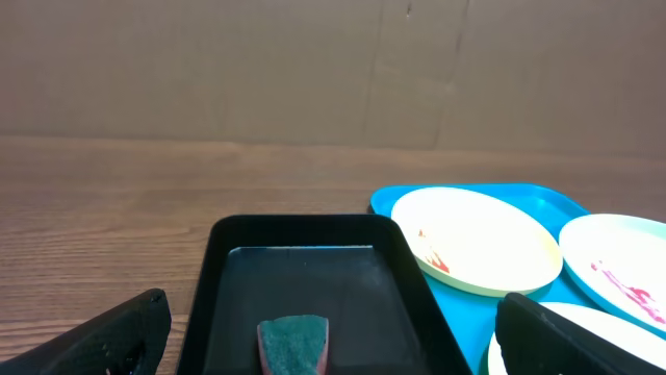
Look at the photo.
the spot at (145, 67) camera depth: 20 inches
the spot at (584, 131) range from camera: 27 inches
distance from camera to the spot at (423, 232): 16 inches
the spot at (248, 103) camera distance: 22 inches
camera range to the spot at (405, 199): 18 inches
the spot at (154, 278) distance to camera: 12 inches
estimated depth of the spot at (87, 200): 16 inches
